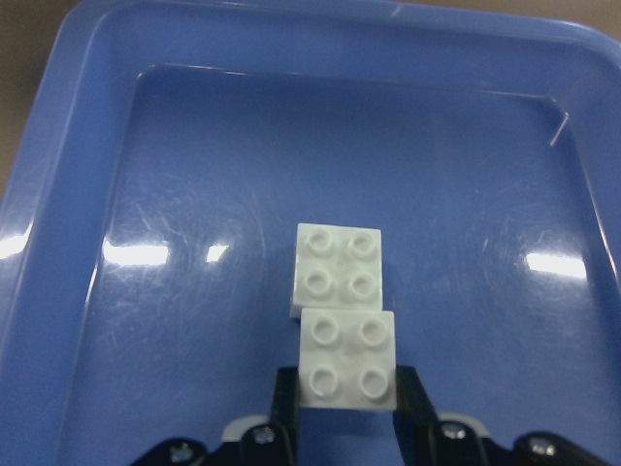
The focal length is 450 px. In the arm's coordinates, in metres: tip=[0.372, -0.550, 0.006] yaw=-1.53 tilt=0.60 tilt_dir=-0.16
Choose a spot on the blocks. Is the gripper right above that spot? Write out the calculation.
Blocks: pixel (342, 316)
Where the gripper would land: (345, 395)
Error right in the picture ≈ -0.003 m
Error up in the picture ≈ 0.024 m
Picture right, in the arm's axes = (cos(yaw), sin(yaw)) = (cos(-1.53), sin(-1.53)) = (0.041, -0.999)
Picture up, in the arm's axes = (-sin(yaw), cos(yaw)) = (0.999, 0.041)
Move = error right × picture right + error up × picture up = -0.003 × (0.041, -0.999) + 0.024 × (0.999, 0.041) = (0.024, 0.004) m
Target = tip + move = (0.372, -0.550) + (0.024, 0.004) = (0.396, -0.546) m
Distance to move = √(0.024² + 0.004²) = 0.024 m
Lined up (within 0.02 m)? 0.024 ≥ 0.02, so no
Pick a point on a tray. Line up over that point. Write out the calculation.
Tray: pixel (68, 290)
Where the gripper would land: (345, 395)
Error right in the picture ≈ -0.101 m
Error up in the picture ≈ 0.036 m
Picture right, in the arm's axes = (cos(yaw), sin(yaw)) = (cos(-1.53), sin(-1.53)) = (0.041, -0.999)
Picture up, in the arm's axes = (-sin(yaw), cos(yaw)) = (0.999, 0.041)
Move = error right × picture right + error up × picture up = -0.101 × (0.041, -0.999) + 0.036 × (0.999, 0.041) = (0.032, 0.102) m
Target = tip + move = (0.372, -0.550) + (0.032, 0.102) = (0.404, -0.448) m
Distance to move = √(0.032² + 0.102²) = 0.107 m
Lined up before the move (within 0.02 m)? 0.107 ≥ 0.02, so no
